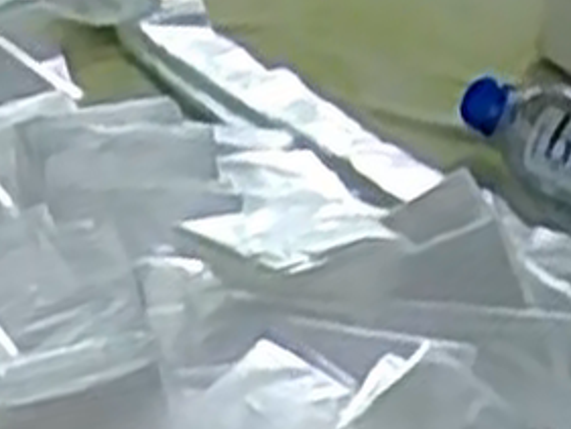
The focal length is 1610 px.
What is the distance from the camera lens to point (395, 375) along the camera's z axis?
23.45 inches

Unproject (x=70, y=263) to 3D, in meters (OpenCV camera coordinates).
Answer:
(-0.092, 0.021, 0.686)

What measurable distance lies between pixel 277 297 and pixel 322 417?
87 mm

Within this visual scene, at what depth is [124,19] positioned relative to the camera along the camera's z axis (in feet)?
3.47

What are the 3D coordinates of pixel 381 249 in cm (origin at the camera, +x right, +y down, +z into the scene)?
(4.1, 1.5, 69.8)

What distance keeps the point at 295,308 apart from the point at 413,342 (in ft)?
0.20

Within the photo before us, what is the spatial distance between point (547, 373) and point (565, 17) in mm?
506

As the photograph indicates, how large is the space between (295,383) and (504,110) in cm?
38.3

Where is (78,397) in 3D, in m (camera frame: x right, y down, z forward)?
(-0.073, 0.065, 0.564)

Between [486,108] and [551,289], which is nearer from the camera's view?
[551,289]

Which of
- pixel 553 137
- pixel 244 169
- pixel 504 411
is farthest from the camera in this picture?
pixel 553 137

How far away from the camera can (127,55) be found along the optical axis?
105.6 centimetres

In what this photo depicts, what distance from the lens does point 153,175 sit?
72.9 centimetres

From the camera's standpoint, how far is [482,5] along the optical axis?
1.62 m

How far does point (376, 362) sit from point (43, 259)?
0.17 metres

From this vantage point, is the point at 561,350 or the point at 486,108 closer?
the point at 561,350

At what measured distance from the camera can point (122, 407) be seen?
1.875 feet

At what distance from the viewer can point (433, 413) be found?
583 millimetres

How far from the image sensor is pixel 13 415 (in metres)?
0.56

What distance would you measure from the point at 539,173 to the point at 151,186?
0.26m

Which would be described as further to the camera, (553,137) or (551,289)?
(553,137)

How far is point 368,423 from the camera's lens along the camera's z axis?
0.57 metres

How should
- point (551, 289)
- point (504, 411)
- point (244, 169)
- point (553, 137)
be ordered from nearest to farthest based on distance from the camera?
1. point (504, 411)
2. point (551, 289)
3. point (244, 169)
4. point (553, 137)
